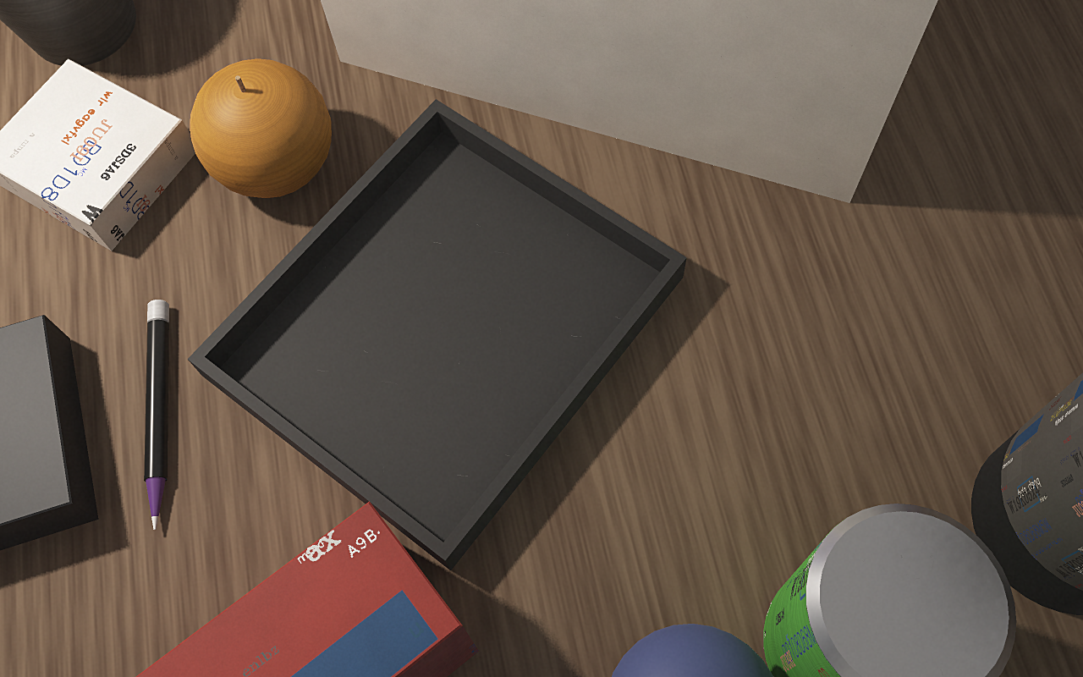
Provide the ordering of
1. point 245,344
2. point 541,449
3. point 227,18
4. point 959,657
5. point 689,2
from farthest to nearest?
point 227,18 > point 245,344 > point 541,449 > point 689,2 > point 959,657

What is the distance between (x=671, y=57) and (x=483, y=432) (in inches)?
8.01

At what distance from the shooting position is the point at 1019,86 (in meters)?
0.601

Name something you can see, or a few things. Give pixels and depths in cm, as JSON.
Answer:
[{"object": "pen", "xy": [156, 404], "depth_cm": 53.1}]

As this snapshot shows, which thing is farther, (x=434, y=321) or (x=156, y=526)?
(x=434, y=321)

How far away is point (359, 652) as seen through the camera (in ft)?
1.370

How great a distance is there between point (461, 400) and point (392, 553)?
11.7cm

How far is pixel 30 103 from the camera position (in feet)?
1.917

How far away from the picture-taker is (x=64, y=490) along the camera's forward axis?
493 millimetres

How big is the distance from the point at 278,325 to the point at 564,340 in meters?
0.148

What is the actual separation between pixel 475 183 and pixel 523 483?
17.0 cm

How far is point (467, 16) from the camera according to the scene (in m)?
0.546

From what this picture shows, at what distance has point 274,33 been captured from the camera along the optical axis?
0.635 meters

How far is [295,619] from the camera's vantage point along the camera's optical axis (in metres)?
0.423

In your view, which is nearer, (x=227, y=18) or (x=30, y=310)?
(x=30, y=310)

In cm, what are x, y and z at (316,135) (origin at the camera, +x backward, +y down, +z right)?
(-55.2, -10.4, -11.6)

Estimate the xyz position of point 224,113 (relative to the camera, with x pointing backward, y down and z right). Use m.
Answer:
(-0.534, -0.112, -0.158)

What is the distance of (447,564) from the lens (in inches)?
19.24
